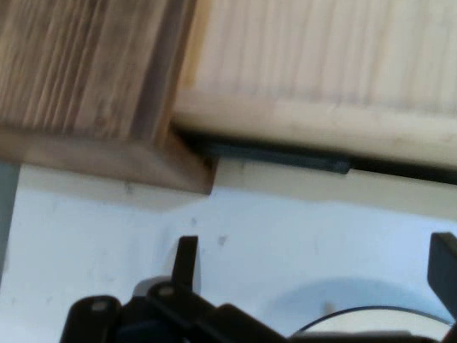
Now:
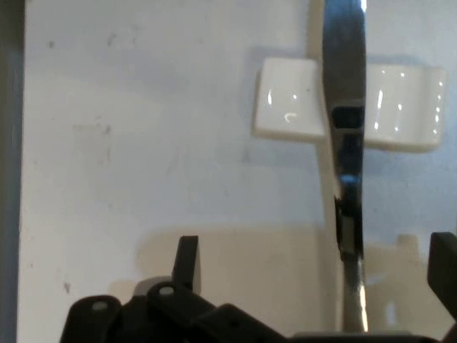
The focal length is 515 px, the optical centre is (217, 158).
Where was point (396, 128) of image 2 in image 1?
out of view
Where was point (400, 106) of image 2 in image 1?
out of view
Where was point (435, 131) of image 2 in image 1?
out of view
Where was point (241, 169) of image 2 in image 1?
out of view
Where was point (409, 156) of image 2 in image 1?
out of view
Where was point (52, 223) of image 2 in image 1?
out of view
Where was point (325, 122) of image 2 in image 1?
out of view
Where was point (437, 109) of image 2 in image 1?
out of view
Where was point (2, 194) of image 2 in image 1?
out of view
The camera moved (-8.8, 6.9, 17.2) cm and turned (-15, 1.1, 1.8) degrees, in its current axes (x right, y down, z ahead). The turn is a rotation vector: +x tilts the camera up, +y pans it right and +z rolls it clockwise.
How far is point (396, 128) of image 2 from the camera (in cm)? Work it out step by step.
Same point in image 1: out of view, so can't triangulate
Depth by eye: about 20.2 cm
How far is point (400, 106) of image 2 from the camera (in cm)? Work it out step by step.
Same point in image 1: out of view, so can't triangulate
Depth by eye: about 20.2 cm
